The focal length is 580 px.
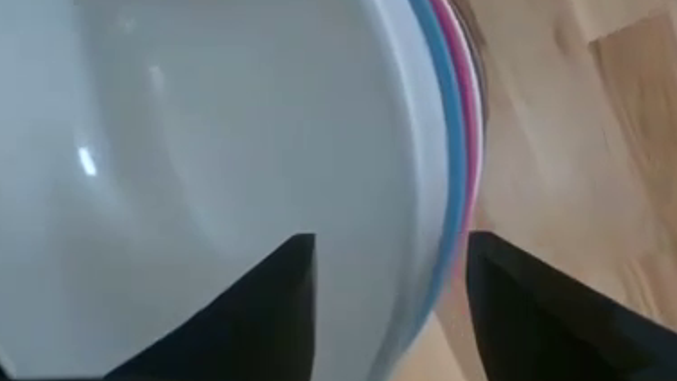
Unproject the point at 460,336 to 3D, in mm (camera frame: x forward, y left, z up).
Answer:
(353, -73, -87)

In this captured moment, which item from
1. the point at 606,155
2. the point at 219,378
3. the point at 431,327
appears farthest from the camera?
the point at 431,327

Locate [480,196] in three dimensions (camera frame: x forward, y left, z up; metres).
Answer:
(0.324, -0.079, -0.003)

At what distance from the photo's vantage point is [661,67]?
10.88 inches

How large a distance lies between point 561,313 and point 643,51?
0.819ft

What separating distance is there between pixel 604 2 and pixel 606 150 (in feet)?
0.241

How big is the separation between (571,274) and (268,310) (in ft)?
0.931

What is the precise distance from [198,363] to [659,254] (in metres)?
0.304

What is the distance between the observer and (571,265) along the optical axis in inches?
12.59

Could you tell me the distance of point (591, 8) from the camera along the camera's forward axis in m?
0.277

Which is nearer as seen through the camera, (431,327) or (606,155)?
(606,155)

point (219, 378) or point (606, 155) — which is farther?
point (606, 155)

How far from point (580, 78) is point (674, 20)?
48 millimetres

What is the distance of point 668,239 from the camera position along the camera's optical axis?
30.1 centimetres

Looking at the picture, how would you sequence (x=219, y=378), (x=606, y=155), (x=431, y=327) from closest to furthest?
(x=219, y=378)
(x=606, y=155)
(x=431, y=327)

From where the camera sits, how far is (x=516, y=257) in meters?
0.094

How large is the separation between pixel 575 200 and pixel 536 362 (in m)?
0.252

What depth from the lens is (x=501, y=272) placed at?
8.9 centimetres

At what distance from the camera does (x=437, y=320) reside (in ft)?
1.164

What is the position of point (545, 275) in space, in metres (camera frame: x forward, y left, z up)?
(0.086, -0.030, -0.012)

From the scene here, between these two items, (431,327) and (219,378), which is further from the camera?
(431,327)

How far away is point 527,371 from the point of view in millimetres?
81

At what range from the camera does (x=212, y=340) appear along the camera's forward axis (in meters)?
0.067
